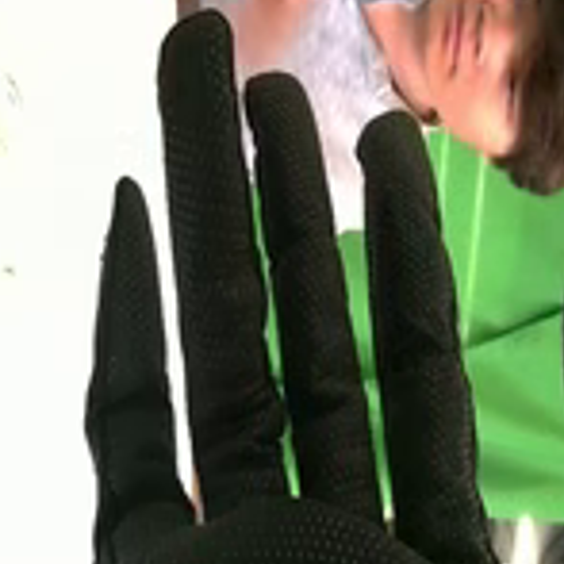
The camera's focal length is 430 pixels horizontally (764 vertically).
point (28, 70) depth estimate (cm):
22
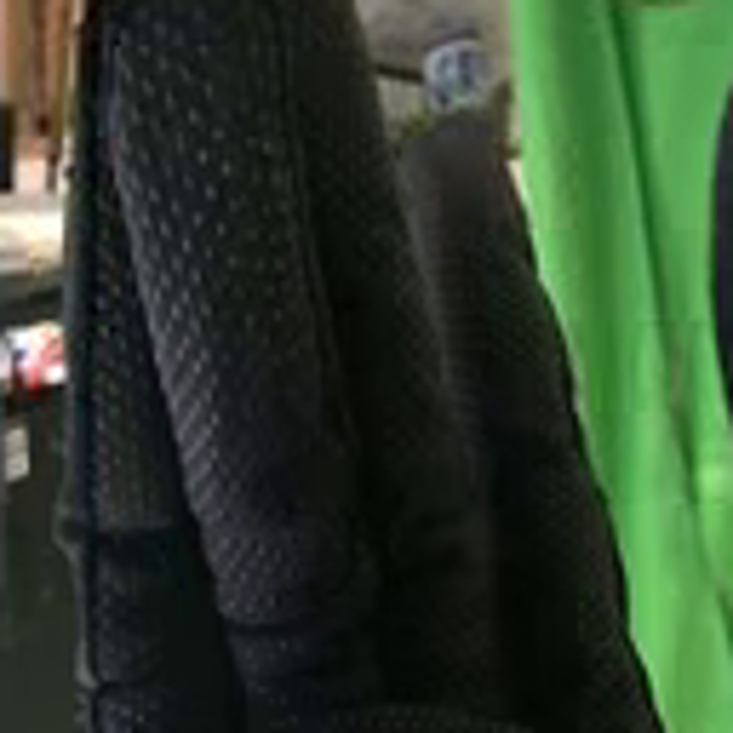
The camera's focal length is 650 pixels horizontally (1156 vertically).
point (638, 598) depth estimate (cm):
131
